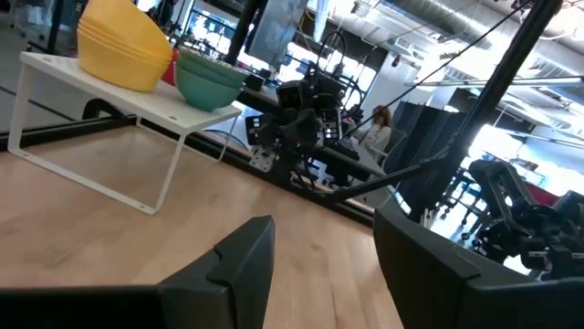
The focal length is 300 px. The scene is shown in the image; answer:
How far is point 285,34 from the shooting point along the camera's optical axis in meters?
1.364

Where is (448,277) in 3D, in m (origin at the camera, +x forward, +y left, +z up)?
(0.063, -0.033, -0.023)

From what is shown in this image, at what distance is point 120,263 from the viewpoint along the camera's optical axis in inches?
12.17

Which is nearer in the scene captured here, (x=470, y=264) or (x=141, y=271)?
(x=470, y=264)

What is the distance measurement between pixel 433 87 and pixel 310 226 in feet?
15.844

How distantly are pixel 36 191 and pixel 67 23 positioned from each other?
149.30 inches

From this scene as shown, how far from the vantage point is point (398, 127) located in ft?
14.510

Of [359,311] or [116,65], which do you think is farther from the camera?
[359,311]

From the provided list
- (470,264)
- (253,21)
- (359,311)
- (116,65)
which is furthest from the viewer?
(253,21)

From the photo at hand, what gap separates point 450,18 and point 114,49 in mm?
4395

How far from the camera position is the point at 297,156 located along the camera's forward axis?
741mm

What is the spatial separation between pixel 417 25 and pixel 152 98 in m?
4.983

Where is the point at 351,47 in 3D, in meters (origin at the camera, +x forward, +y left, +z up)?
(4.802, -0.933, 1.957)

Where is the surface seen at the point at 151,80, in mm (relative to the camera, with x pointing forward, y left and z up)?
(423, 205, 124)

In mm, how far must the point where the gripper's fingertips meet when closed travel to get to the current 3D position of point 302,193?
629

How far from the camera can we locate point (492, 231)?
788 millimetres

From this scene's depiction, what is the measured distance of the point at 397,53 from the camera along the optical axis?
4.681 m

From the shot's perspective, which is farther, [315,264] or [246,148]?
[246,148]

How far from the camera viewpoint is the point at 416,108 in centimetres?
426.7

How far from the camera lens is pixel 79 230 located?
325 millimetres

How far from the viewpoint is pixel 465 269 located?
6.2 cm

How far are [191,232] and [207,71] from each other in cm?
23.5

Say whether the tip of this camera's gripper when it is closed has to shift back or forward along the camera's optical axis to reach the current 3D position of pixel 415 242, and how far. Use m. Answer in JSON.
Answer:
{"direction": "back", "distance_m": 0.033}

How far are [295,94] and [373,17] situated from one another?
4.789 meters

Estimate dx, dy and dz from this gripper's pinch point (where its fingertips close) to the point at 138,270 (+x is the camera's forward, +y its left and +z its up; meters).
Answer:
(0.202, 0.176, -0.090)

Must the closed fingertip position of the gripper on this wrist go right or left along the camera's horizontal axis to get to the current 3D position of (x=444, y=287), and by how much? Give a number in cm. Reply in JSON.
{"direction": "right", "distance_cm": 2.3}

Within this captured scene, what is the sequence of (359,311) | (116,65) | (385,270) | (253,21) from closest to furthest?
(385,270)
(116,65)
(359,311)
(253,21)
